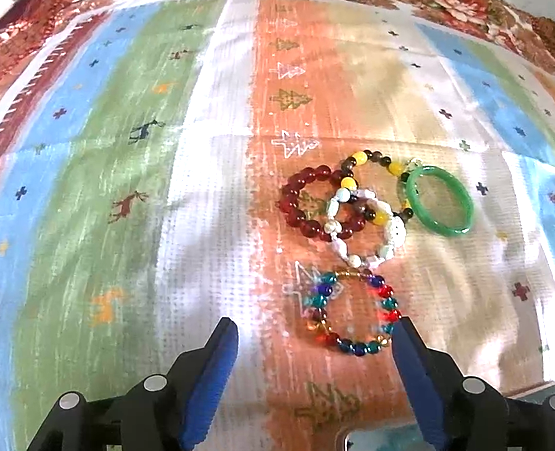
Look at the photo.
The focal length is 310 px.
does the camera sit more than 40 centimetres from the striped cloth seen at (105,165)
no
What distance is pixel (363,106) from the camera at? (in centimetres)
31.7 centimetres
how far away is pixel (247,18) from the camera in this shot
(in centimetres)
42.3 centimetres
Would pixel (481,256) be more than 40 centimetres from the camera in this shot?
no
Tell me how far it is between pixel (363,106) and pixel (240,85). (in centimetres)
13.8 centimetres
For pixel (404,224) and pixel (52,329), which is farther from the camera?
pixel (404,224)
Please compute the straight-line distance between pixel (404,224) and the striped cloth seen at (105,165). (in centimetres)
26.5 centimetres
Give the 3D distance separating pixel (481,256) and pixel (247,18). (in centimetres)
47.1 centimetres
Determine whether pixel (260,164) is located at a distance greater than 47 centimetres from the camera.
no
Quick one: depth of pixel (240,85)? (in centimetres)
32.3 centimetres
